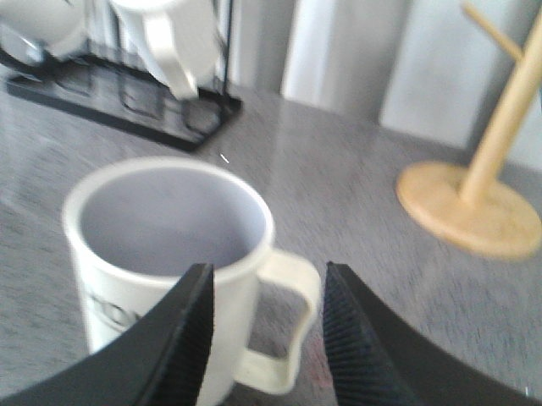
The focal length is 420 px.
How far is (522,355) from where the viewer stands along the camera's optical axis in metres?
0.269

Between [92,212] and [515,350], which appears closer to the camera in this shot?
[92,212]

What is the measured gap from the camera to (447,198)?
1.291 feet

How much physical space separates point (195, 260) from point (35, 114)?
27.3cm

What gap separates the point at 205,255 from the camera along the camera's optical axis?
222 millimetres

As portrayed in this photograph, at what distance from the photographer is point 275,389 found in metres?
0.223

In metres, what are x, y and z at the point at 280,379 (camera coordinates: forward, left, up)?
(0.229, -0.007, -0.102)

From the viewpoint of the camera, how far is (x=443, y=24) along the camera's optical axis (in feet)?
1.548

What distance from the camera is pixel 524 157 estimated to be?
0.502m

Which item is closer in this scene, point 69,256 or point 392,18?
point 69,256

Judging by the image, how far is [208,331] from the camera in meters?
0.106

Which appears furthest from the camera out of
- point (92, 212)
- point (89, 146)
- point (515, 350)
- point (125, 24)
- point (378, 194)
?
point (378, 194)

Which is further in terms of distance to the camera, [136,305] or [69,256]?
[69,256]

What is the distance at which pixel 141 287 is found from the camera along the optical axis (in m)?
0.144

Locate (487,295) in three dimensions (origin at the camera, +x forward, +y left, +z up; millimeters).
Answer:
(310, -161, -75)

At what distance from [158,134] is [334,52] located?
0.255 m

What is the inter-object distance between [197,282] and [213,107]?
0.408 m

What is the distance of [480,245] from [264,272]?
0.812 feet

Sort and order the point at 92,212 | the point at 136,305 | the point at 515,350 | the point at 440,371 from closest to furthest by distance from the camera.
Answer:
the point at 440,371 → the point at 136,305 → the point at 92,212 → the point at 515,350

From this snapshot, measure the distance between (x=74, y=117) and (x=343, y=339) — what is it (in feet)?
1.274

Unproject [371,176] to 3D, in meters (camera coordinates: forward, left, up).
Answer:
(0.430, -0.106, 0.017)

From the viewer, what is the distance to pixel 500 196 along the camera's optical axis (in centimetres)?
41.2

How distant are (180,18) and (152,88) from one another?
164 mm
